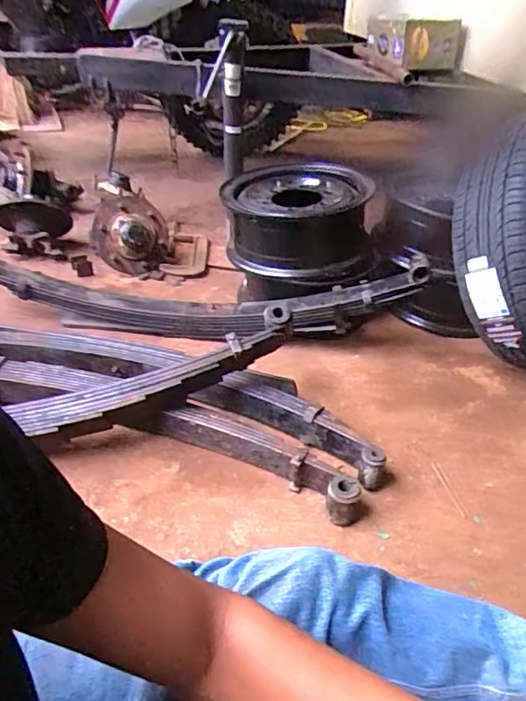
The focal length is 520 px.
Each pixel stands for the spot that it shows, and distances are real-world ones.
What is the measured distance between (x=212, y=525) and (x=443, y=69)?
1710 millimetres

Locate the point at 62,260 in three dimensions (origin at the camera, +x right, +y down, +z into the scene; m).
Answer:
(-0.633, -0.278, 1.748)

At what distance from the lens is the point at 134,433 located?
1176 mm

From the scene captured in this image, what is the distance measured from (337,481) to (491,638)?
0.382 meters

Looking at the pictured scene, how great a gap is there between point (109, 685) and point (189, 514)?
54.2 centimetres

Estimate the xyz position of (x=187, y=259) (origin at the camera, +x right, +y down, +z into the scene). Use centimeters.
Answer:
(-26.1, -31.5, 191.8)

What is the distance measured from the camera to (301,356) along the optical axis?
1.427 metres

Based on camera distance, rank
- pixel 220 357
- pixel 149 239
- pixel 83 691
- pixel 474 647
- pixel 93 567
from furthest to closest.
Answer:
pixel 149 239
pixel 220 357
pixel 474 647
pixel 83 691
pixel 93 567

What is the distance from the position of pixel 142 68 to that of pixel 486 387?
1.352 m

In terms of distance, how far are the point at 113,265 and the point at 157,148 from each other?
3.566 feet

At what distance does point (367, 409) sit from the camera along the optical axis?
48.80 inches

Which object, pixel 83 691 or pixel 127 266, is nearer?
pixel 83 691

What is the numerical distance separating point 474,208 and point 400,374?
43.7cm

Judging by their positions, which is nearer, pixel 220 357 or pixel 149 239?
pixel 220 357

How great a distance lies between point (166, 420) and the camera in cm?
112.5

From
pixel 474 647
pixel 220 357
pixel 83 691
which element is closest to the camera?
pixel 83 691

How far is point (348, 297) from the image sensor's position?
132.5 cm

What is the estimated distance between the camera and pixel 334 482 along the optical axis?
96.8 cm

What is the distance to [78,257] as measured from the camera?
1.730 m

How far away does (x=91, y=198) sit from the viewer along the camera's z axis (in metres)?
2.017

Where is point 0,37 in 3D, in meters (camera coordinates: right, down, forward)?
(-1.009, -1.200, 2.233)

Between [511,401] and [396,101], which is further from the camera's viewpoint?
[396,101]

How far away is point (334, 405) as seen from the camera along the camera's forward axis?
125.0 centimetres
